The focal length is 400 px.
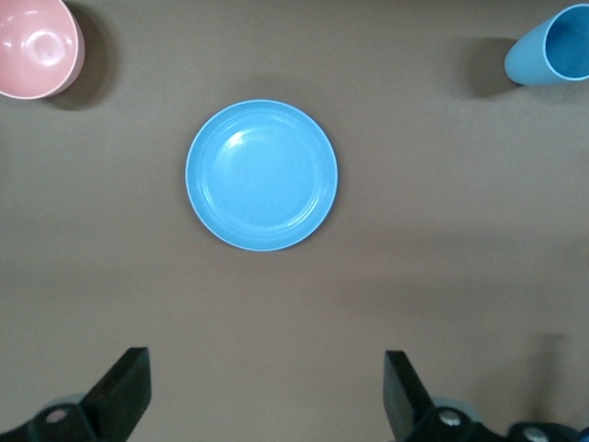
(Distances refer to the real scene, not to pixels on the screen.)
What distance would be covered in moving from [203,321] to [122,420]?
468 millimetres

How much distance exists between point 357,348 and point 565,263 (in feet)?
1.063

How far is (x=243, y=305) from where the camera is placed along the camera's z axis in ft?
1.889

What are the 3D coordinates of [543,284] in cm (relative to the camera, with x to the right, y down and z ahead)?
(36.0, 9.3, 57.2)

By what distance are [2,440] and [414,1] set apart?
0.578m

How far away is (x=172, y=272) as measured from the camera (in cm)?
56.8

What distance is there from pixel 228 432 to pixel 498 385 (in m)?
0.417

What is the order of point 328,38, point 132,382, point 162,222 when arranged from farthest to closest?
point 162,222, point 328,38, point 132,382

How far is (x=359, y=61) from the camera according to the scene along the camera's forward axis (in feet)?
1.708

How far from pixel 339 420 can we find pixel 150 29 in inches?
24.32

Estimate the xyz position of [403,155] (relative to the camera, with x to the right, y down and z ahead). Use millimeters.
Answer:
(148, -90, 541)

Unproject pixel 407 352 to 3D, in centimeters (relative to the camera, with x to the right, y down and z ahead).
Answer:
(16.7, 19.5, 58.9)

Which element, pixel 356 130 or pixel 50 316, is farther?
pixel 50 316

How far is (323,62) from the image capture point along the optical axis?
1.709 ft

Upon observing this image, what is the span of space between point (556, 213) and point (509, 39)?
9.76 inches

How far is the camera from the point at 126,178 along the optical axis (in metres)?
0.546

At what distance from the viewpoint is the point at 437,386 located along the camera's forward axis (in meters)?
0.598

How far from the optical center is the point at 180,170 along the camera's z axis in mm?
544

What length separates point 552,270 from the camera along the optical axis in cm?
56.8

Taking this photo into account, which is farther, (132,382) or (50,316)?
(50,316)

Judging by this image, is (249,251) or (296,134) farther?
(249,251)

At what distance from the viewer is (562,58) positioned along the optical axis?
0.485 metres

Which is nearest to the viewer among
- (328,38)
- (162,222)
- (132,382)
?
(132,382)
